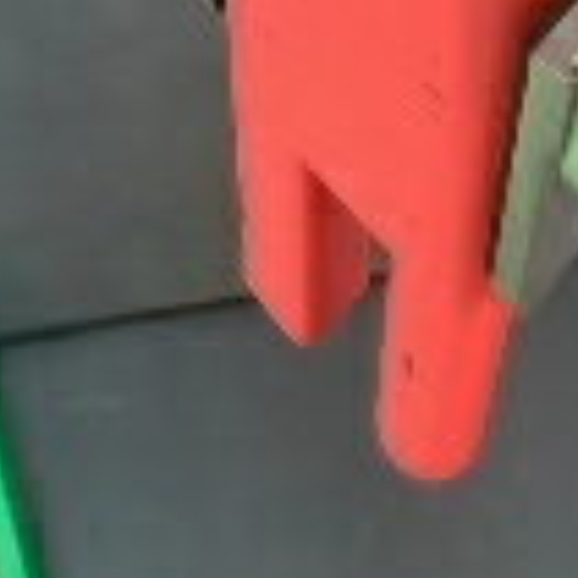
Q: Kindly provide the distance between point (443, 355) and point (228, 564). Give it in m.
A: 0.207 meters
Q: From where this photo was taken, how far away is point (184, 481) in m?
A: 0.356 meters
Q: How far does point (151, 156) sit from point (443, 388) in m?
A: 0.232 meters
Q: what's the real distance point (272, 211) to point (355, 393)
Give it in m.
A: 0.207 meters
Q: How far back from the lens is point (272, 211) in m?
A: 0.175 meters
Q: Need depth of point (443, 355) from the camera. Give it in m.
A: 0.154 meters
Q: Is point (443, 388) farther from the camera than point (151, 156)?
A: no
